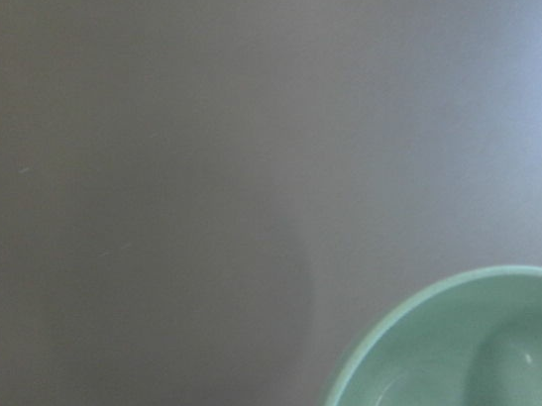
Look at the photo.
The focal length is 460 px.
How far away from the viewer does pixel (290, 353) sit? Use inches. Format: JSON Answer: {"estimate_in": 9.7}
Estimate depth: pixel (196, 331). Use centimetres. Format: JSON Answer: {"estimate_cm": 23.1}
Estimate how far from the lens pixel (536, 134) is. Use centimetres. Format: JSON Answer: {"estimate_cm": 32.7}
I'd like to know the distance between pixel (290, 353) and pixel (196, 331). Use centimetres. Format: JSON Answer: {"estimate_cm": 5.3}
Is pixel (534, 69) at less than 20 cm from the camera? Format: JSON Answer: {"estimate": false}
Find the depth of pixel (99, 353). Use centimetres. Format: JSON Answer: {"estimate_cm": 21.4}
